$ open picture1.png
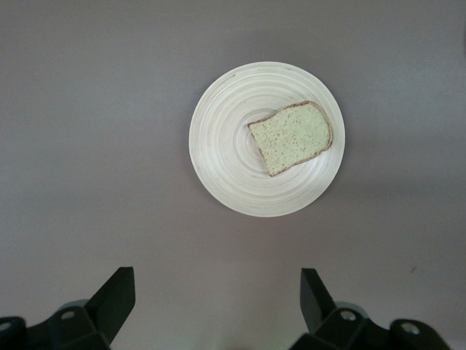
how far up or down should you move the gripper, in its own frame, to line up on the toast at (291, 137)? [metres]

up 0.107

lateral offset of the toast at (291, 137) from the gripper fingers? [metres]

right 0.119

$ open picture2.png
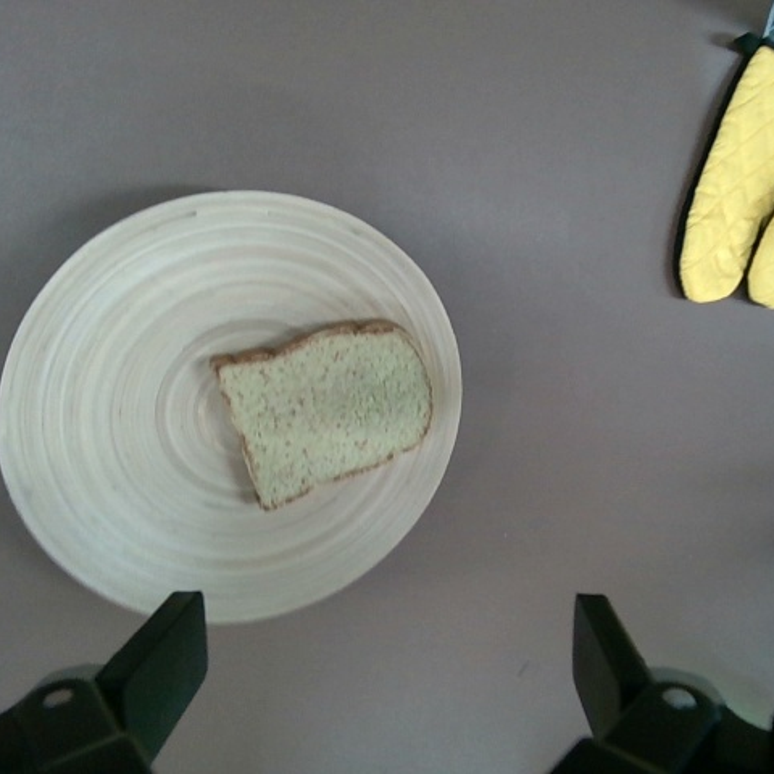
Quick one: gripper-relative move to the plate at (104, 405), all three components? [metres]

left 0.193 / up 0.035 / forward 0.228

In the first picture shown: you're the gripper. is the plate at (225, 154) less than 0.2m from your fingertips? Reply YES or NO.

NO

